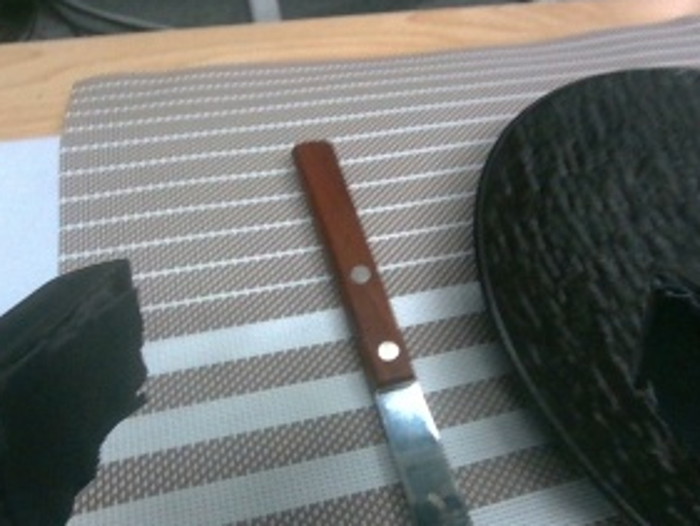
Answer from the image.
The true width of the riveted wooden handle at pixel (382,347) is 0.013 metres.
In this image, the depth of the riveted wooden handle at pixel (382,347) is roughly 0.159 metres.
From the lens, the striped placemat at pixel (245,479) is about 0.145 metres away.
